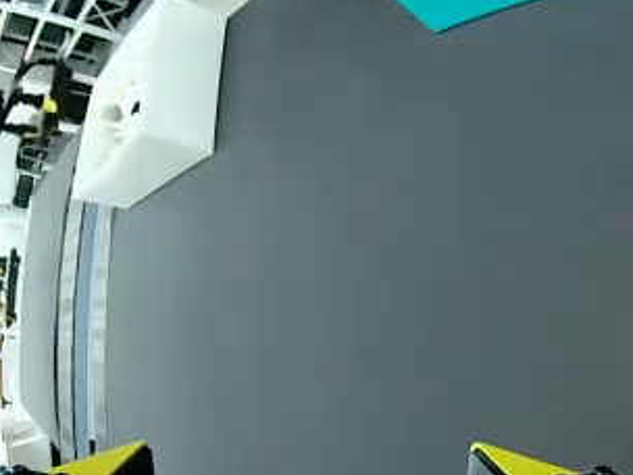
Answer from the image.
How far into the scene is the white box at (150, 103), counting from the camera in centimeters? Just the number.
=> 62.3
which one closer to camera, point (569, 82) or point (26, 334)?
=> point (569, 82)
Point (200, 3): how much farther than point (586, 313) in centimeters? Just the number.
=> 264.6
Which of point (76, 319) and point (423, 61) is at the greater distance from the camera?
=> point (76, 319)
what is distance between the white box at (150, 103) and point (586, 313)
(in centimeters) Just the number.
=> 62.9
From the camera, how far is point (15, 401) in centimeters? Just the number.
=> 349.4
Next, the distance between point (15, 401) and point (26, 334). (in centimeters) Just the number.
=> 243.4
